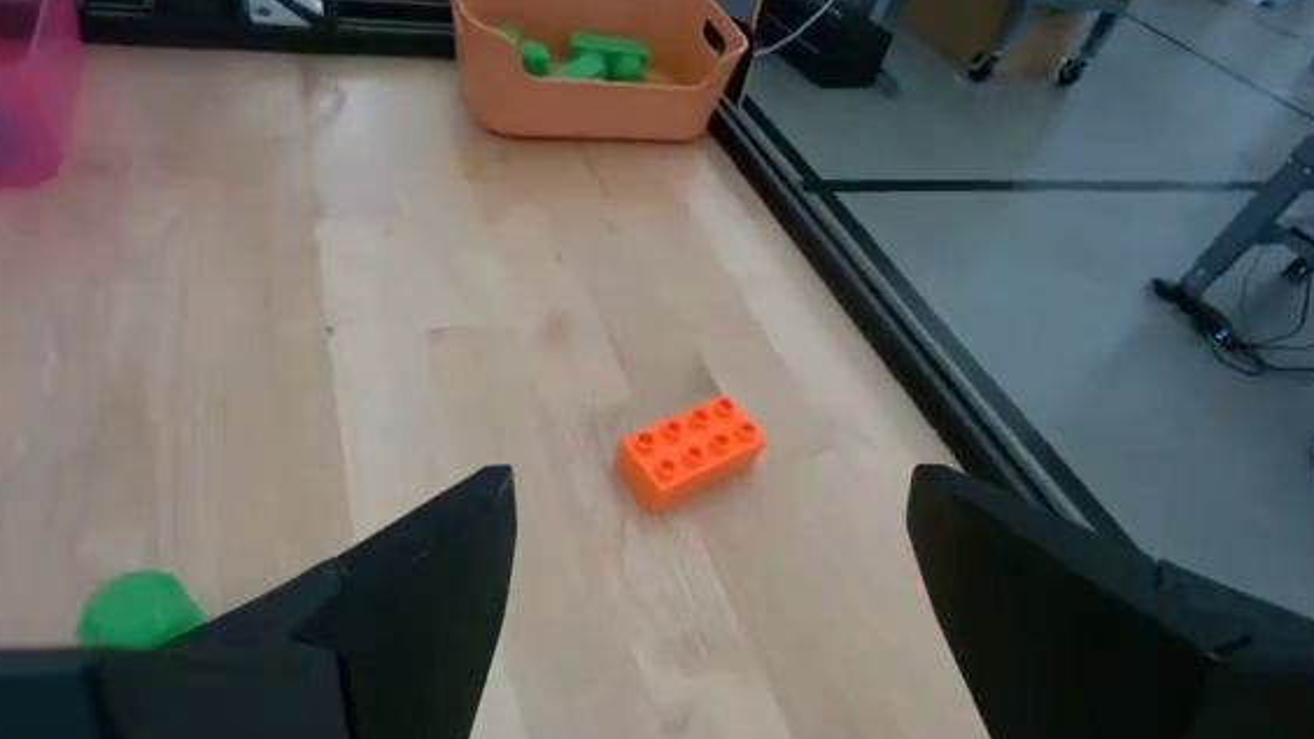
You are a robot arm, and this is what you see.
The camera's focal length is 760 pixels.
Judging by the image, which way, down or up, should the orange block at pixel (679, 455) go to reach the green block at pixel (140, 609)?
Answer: down
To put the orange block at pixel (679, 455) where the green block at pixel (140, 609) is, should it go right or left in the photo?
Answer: left
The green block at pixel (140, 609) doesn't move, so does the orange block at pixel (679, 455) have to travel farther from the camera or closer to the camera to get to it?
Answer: closer
